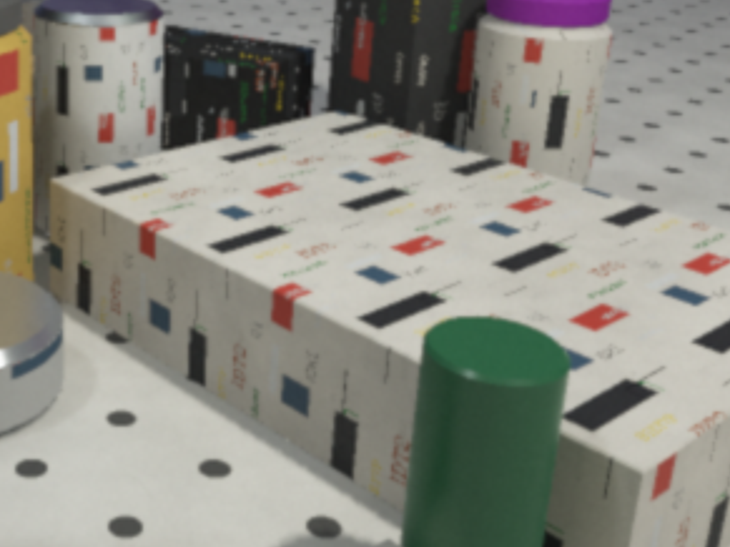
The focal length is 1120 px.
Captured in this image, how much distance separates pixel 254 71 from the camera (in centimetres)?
66.9

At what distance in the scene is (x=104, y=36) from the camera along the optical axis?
0.514m

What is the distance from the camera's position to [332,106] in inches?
27.09

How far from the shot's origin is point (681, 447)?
0.344 meters

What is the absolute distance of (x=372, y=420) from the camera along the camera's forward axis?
39.2 cm

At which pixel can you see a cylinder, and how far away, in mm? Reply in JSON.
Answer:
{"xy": [485, 470], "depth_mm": 311}

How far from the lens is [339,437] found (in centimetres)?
40.5

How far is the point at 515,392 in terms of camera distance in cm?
30.2

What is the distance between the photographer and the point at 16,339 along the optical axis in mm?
396
